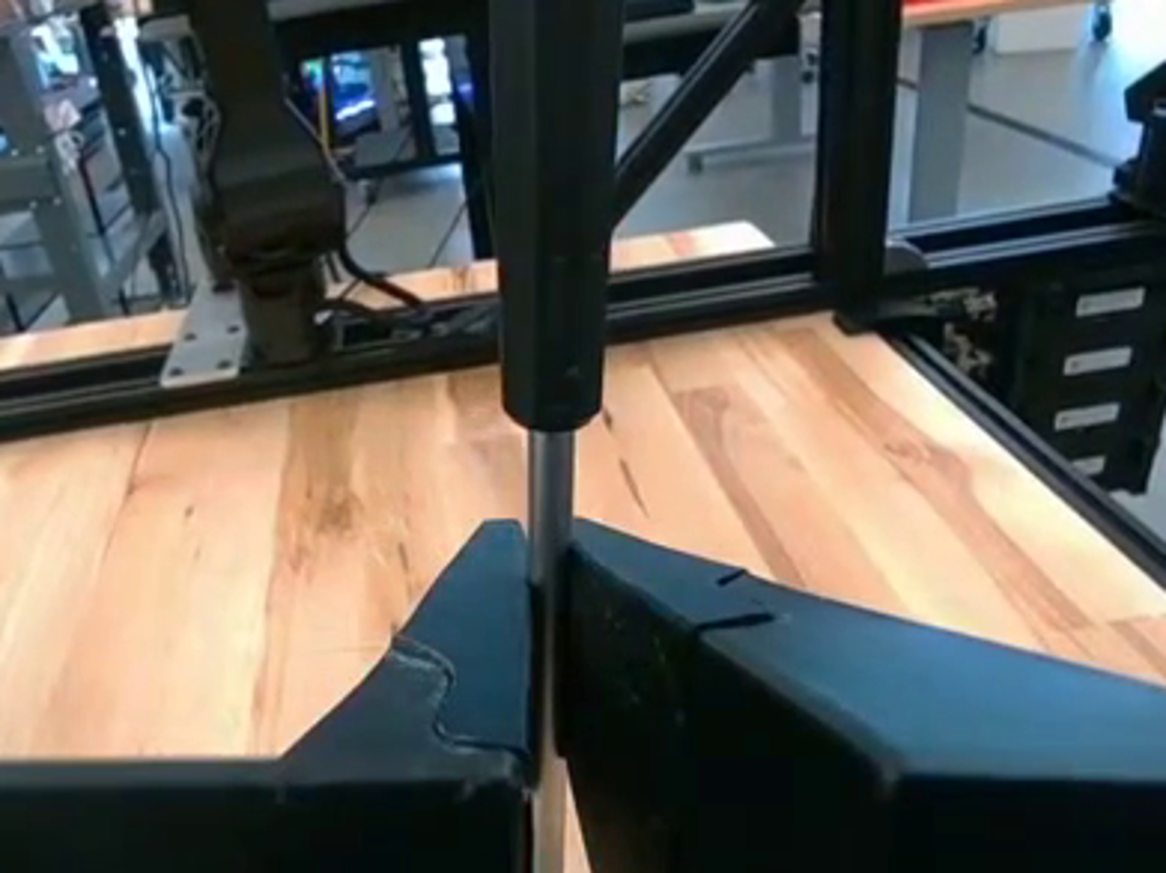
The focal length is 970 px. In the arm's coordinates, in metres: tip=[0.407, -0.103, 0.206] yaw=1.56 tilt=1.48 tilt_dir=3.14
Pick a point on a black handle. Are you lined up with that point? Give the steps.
Black handle: pixel (547, 150)
Spot straight below the gripper: below the image
Gap right in the image: about 0.003 m
Gap up in the image: about -0.013 m, after correcting for the viewing angle (in raw pixels, the point is above the landing spot)
Image right, in the arm's axes = (cos(yaw), sin(yaw)) = (cos(1.56), sin(1.56)) = (0.011, 1.000)
Image up, in the arm's axes = (-sin(yaw), cos(yaw)) = (-1.000, 0.011)
Move = gap right * image right + gap up * image up = 0.003 * (0.011, 1.000) + (-0.013) * (-1.000, 0.011) = (0.013, 0.003) m
Target = tip + move = (0.407, -0.103) + (0.013, 0.003) = (0.420, -0.100) m
Distance to move = sqrt(0.013^2 + 0.003^2) = 0.013 m
Lined up (within 0.02 m)? 0.013 < 0.02, so yes
